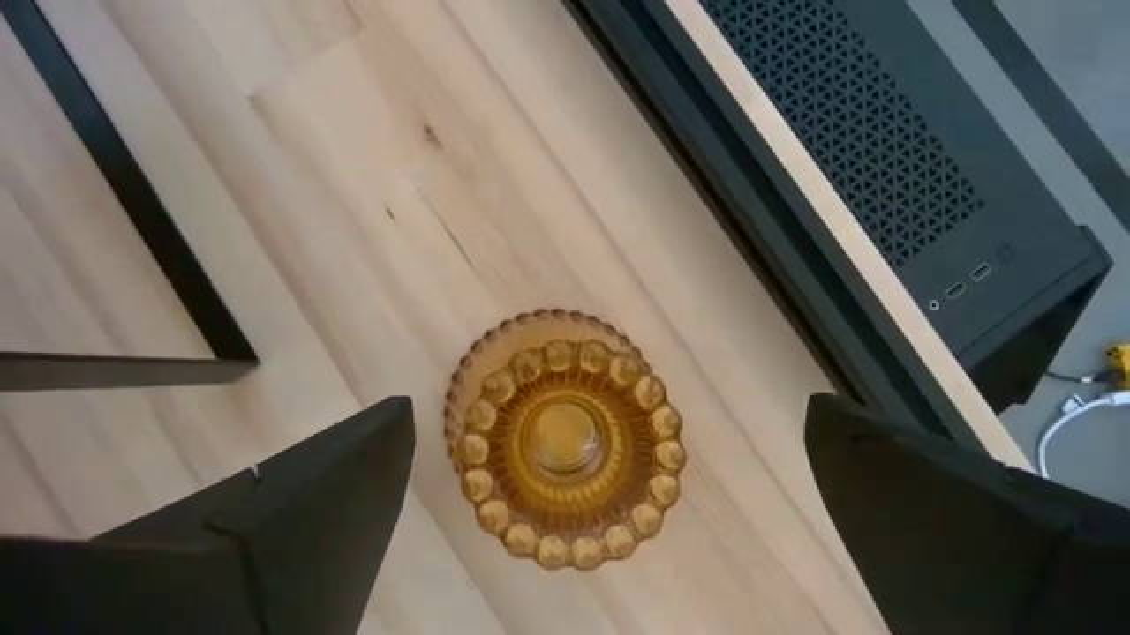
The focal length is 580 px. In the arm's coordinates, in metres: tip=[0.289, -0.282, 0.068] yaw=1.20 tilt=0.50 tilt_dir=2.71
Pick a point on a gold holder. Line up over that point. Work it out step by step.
Gold holder: at (567, 510)
Where the gripper would land: (597, 413)
Offset right in the image: about -0.007 m
Offset up in the image: about -0.024 m
Image right, in the arm's axes = (cos(yaw), sin(yaw)) = (cos(1.20), sin(1.20)) = (0.362, 0.932)
Image up, in the arm's axes = (-sin(yaw), cos(yaw)) = (-0.932, 0.362)
Move = offset right * image right + offset up * image up = -0.007 * (0.362, 0.932) + (-0.024) * (-0.932, 0.362) = (0.020, -0.015) m
Goal = tip + move = (0.289, -0.282) + (0.020, -0.015) = (0.309, -0.297) m
Length of the move = sqrt(0.020^2 + (-0.015)^2) = 0.025 m
Lined up before moving (within 0.02 m)? 0.025 >= 0.02, so no
